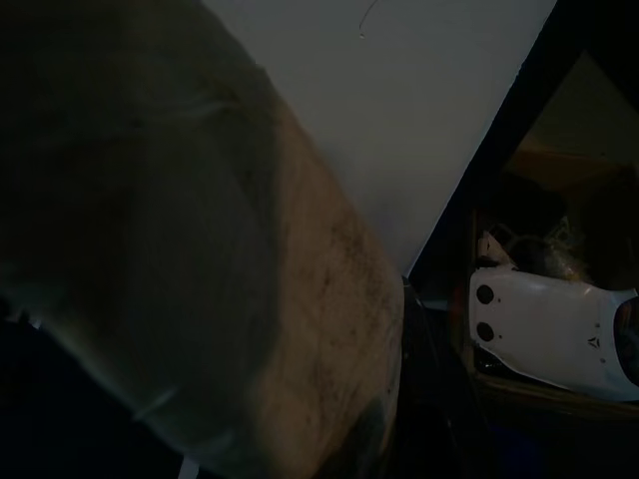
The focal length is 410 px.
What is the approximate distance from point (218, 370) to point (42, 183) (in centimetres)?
4.1

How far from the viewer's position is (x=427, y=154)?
41.0 centimetres

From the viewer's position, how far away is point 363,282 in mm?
67

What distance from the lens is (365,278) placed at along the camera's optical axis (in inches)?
2.63

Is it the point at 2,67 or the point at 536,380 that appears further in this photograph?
the point at 536,380

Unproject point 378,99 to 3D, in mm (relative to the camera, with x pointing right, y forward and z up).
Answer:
(48, 354, 121)

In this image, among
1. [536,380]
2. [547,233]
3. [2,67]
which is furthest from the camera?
[547,233]

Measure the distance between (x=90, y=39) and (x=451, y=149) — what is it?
0.368 m

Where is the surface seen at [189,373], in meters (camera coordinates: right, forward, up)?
(-0.023, 0.068, -0.023)

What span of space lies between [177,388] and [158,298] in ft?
0.050

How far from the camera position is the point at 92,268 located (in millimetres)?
65

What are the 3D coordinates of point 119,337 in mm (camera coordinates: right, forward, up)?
(-33, 65, -16)

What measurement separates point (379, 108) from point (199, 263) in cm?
32.4

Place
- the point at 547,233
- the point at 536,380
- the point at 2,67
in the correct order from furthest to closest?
the point at 547,233
the point at 536,380
the point at 2,67

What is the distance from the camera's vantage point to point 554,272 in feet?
2.282

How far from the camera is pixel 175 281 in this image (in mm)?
69

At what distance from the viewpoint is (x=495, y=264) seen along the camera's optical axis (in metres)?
0.732

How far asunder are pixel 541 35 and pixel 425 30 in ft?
0.249

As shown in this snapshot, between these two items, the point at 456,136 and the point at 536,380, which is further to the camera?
the point at 536,380

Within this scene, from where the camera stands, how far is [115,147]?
0.070 meters

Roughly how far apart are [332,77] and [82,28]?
293 mm

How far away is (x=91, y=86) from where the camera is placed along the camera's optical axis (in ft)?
0.229

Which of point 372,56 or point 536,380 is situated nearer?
point 372,56
